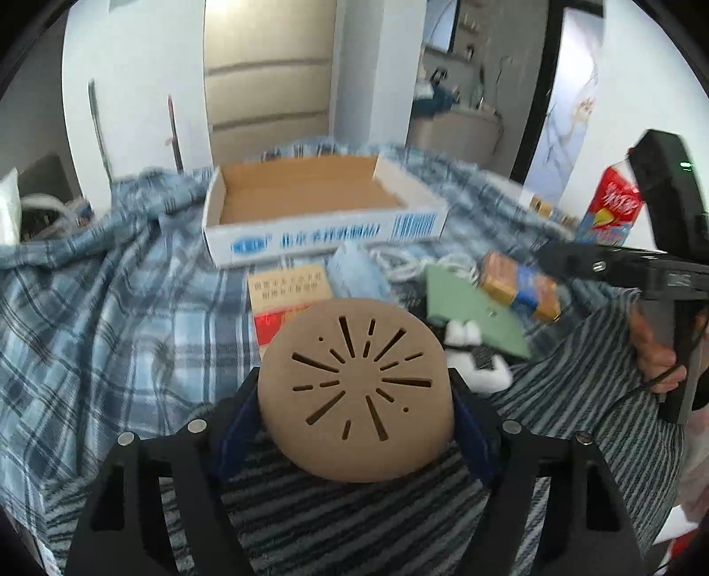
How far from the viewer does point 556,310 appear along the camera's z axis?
0.205m

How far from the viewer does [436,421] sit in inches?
3.34

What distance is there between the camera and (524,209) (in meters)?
0.335

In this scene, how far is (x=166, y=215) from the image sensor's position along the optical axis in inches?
10.81

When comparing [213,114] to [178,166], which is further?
[178,166]

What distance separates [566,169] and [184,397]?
2.196m

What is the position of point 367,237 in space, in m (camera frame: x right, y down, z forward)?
(0.012, -0.060, 0.260)

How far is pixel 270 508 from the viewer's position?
10.3cm

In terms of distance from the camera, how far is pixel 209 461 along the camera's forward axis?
0.059 m

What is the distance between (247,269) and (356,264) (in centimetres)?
10.8

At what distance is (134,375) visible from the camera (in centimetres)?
14.2

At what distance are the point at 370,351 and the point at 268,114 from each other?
1.166 meters

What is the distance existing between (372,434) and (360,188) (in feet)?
1.137

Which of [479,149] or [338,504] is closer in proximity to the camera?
[338,504]

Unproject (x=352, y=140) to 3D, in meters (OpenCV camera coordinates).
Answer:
(-0.014, -0.926, 1.402)

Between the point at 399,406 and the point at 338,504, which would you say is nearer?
the point at 399,406

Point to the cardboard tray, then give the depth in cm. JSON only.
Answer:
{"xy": [309, 231], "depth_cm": 23.2}

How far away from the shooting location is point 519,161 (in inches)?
63.84
